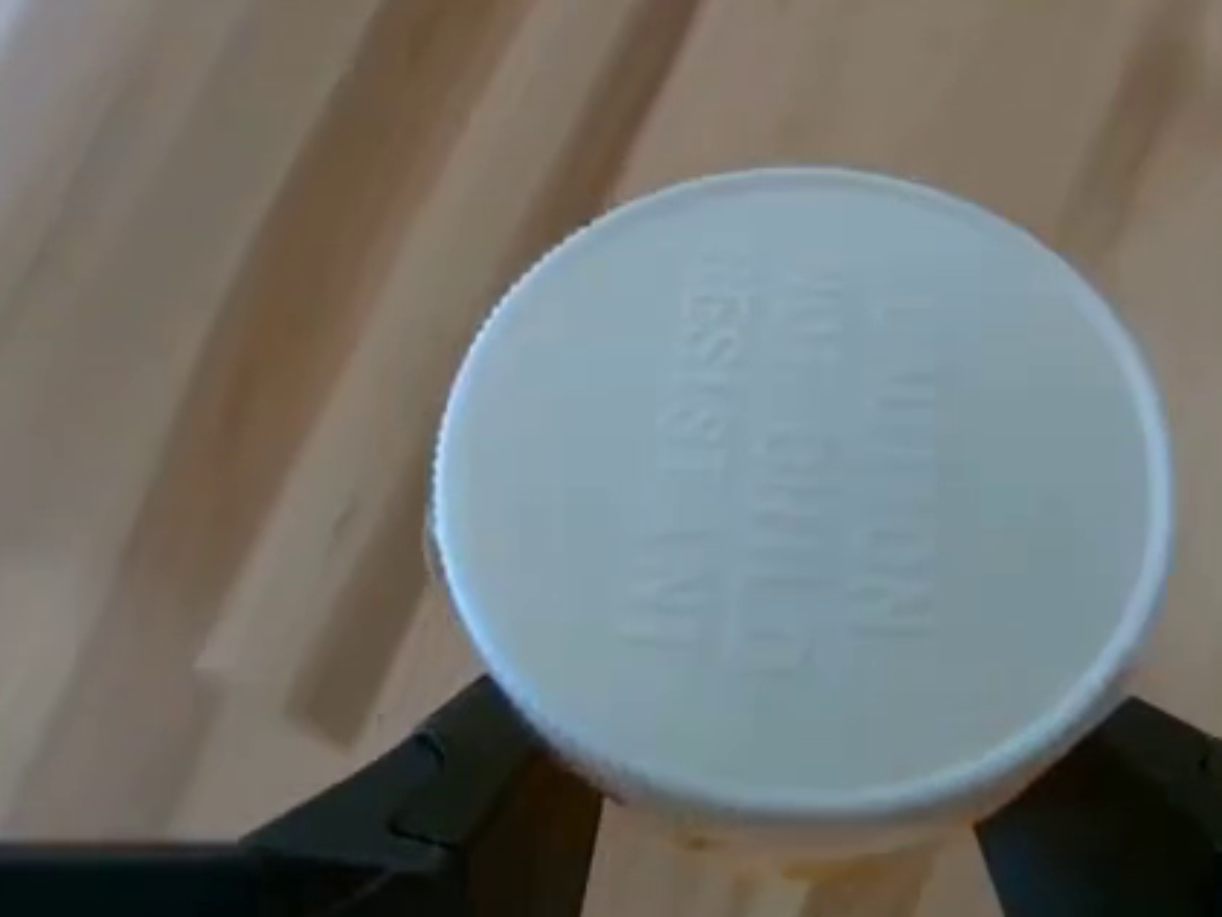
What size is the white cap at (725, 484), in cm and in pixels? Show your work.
Physical span: about 4.9 cm
Endpoints: (449, 406), (1152, 607)
Apparent span = sqrt((1152 - 449)^2 + (607 - 406)^2) = 731 px
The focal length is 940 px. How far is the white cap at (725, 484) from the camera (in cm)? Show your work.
Distance from the camera = focal length * physical span / apparent span = 940 * 4.9 / 731 = 6.3 cm
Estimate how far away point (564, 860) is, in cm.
8.3
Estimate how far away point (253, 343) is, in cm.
21.4
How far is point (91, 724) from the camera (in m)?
0.198
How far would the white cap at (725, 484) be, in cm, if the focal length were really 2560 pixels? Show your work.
Distance from the camera = focal length * physical span / apparent span = 2560 * 4.9 / 731 = 17.2 cm
